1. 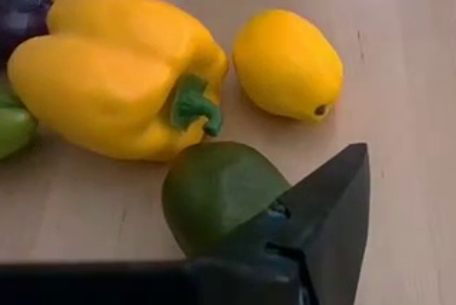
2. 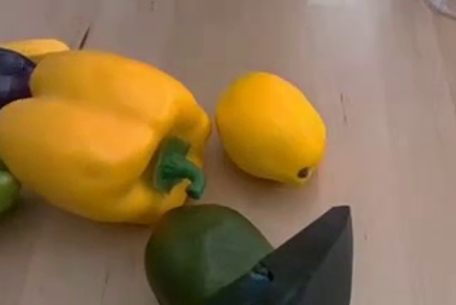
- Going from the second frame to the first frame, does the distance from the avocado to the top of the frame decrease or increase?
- decrease
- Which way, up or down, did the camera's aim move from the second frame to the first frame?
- down
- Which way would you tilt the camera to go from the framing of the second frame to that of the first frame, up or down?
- down
